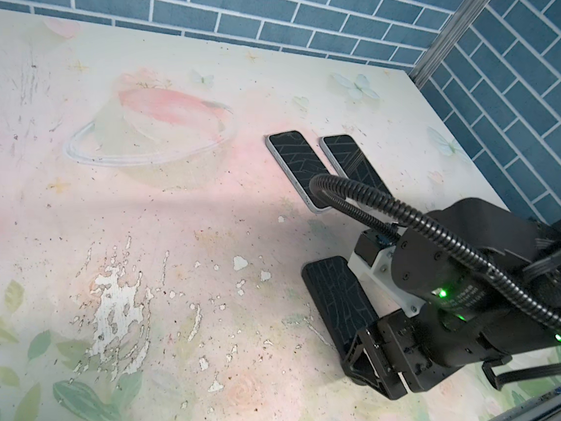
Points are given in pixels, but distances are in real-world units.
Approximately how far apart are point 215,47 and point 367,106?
0.337 m

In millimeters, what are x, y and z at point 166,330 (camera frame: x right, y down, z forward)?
(-119, 116, 319)

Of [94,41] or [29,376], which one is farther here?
[94,41]

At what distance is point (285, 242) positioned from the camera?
45.4 centimetres

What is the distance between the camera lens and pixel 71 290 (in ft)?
0.991

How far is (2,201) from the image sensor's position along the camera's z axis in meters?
0.325

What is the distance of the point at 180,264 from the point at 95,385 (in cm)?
14.5

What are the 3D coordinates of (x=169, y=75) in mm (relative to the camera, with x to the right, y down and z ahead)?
(-191, -207, 561)

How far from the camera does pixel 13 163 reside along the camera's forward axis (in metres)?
0.355

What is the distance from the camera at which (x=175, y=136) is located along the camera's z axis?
0.485 metres

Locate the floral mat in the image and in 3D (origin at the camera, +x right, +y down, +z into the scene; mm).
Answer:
(30, 240), at (-263, 28, 314)

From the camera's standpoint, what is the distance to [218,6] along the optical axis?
64.7 centimetres

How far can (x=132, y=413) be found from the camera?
0.264 m

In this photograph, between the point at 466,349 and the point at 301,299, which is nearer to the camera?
the point at 466,349

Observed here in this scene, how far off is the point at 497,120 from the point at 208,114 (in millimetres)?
665

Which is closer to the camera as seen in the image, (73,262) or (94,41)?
(73,262)

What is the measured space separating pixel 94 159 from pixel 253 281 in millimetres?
249

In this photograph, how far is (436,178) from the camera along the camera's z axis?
2.328ft
